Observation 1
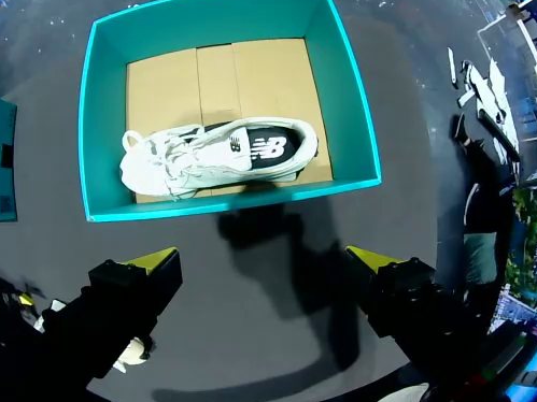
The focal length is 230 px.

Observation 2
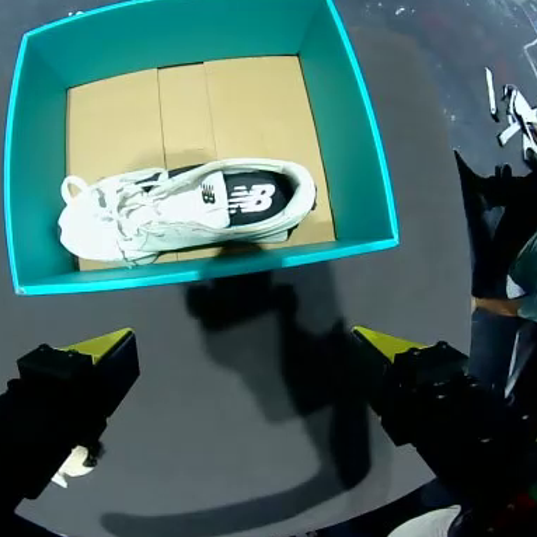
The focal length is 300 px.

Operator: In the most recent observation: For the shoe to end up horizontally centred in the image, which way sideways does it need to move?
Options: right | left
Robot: right
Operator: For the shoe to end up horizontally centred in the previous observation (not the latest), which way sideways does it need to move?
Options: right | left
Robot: right
